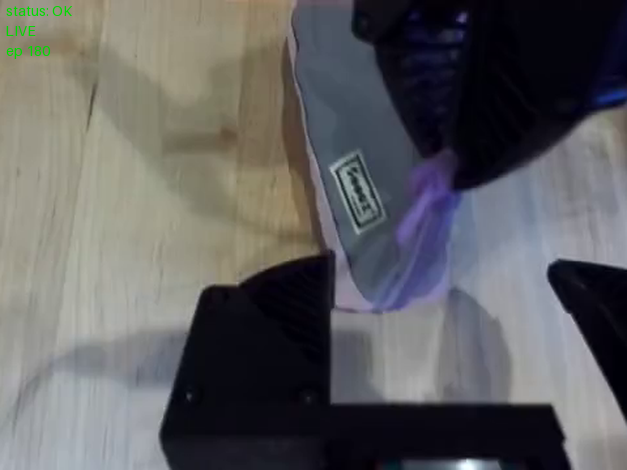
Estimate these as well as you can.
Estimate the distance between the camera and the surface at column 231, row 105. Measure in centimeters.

Around 32.1 centimeters

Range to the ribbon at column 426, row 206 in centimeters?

Around 19.4 centimeters

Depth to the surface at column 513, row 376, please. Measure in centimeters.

Around 29.2 centimeters

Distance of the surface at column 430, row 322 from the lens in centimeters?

Around 29.5 centimeters

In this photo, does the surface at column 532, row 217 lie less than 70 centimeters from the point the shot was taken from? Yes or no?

Yes

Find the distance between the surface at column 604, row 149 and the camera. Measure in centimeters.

Around 35.3 centimeters

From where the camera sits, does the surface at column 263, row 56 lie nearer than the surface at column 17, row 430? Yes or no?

No

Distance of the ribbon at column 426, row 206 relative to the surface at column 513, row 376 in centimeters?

Around 16.1 centimeters

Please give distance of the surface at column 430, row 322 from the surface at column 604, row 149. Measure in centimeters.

Around 19.9 centimeters

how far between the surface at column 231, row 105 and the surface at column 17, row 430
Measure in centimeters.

Around 22.2 centimeters

